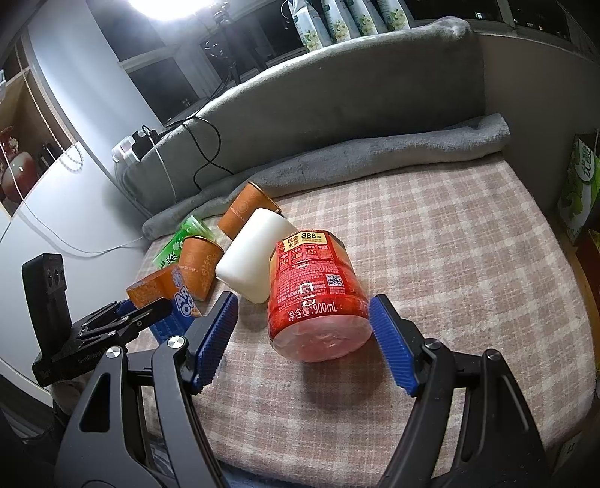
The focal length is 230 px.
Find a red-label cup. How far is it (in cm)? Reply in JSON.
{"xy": [319, 300], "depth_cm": 14.9}
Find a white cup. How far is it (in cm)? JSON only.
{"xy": [255, 259], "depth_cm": 24.2}
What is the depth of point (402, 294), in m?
0.208
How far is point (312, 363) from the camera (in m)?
0.200
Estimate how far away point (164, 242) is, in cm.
52.2
